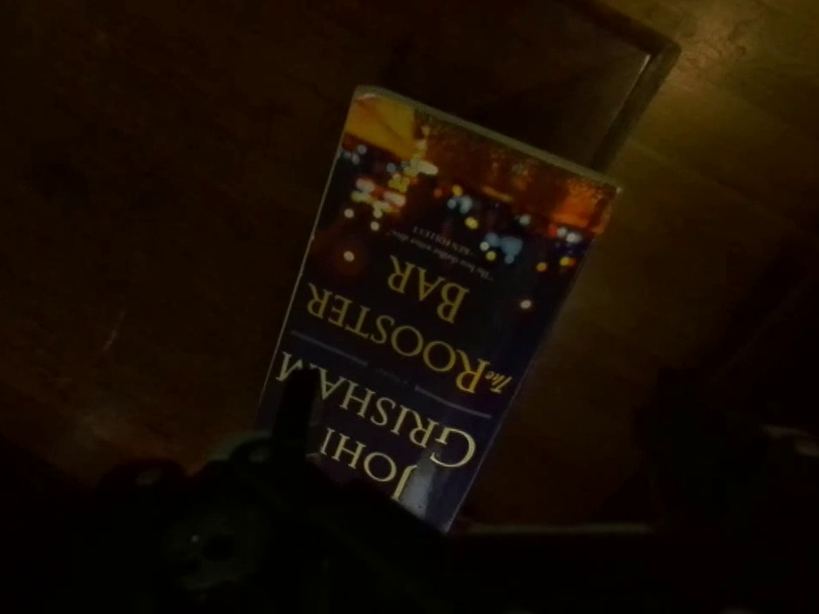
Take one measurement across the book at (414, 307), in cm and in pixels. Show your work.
Real span ≈ 10.1 cm
Edge pixels: (303, 261), (533, 357)
Apparent span = √((533 - 303)² + (357 - 261)²) = 249 px
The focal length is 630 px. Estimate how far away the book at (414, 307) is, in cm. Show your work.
Depth = focal length · real span / apparent span = 630 · 10.1 / 249 = 25.6 cm
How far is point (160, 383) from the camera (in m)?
0.334
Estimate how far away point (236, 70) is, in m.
0.270
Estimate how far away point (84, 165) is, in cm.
30.2
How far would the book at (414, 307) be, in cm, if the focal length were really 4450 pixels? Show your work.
Depth = focal length · real span / apparent span = 4450 · 10.1 / 249 = 180.5 cm
